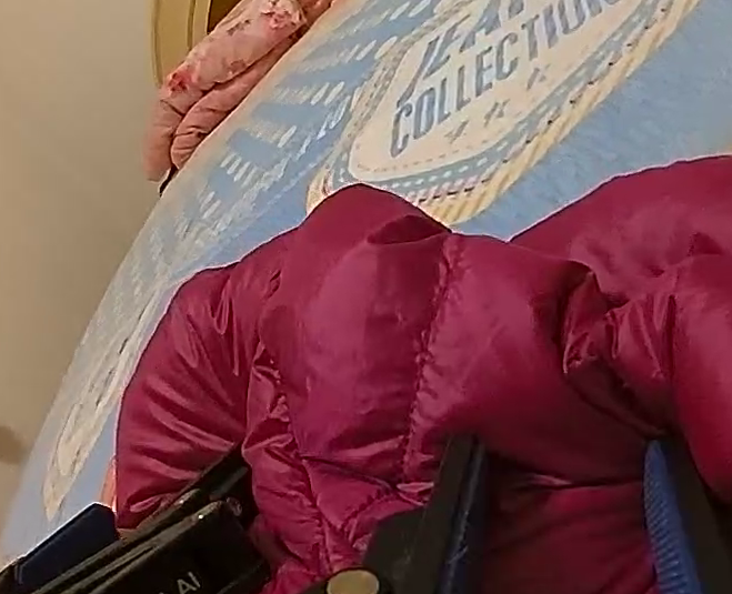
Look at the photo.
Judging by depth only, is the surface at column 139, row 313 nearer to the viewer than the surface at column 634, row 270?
nope

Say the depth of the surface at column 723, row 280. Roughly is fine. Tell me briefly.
0.10 m.

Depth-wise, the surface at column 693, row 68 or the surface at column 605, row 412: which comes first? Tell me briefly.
The surface at column 605, row 412, it seems.

